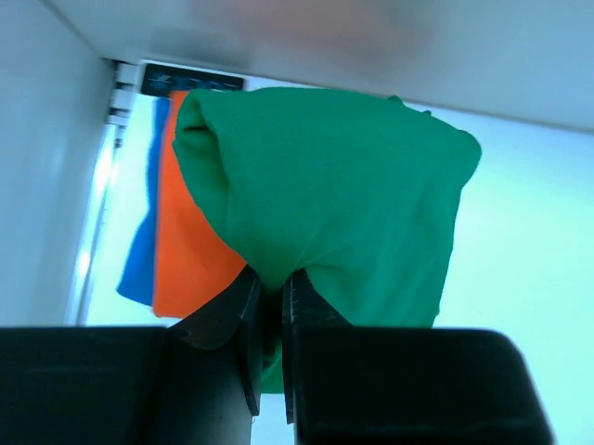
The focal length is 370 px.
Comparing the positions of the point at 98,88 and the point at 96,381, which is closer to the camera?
the point at 96,381

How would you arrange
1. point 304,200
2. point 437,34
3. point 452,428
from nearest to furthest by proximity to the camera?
point 452,428
point 304,200
point 437,34

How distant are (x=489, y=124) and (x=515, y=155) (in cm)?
4.1

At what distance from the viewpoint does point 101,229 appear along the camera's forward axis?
0.37 m

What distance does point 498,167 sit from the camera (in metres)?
0.37

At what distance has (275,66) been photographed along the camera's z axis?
0.35 m

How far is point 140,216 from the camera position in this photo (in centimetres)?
37.0

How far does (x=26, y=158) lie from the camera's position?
314mm

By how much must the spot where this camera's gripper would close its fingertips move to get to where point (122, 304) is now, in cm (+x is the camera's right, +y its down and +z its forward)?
(-16.4, 6.2, 21.6)

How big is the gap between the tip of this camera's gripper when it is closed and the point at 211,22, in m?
0.25

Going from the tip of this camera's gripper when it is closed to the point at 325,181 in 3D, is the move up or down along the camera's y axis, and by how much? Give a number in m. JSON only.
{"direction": "up", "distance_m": 0.034}

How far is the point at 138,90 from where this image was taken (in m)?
0.38

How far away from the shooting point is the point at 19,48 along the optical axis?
0.953 feet

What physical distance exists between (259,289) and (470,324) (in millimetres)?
322

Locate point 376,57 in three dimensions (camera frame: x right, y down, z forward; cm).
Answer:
(7.4, -14.4, 30.9)

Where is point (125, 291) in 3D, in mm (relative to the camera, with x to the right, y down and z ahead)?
(-161, 64, 356)

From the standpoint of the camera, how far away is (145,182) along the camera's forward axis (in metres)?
0.37

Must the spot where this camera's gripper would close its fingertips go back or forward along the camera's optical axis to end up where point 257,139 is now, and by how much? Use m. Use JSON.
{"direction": "back", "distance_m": 0.020}

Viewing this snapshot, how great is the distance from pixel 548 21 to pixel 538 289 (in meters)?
0.25

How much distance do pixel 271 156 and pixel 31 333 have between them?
103 mm

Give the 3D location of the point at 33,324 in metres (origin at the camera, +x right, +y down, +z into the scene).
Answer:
(-0.249, 0.096, 0.350)

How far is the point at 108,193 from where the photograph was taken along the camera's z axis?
1.227 feet

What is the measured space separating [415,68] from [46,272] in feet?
1.30

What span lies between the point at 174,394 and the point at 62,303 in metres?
0.40

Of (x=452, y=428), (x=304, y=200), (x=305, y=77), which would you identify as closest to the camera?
(x=452, y=428)

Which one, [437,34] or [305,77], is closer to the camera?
[437,34]

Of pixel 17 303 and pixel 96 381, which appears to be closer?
pixel 96 381
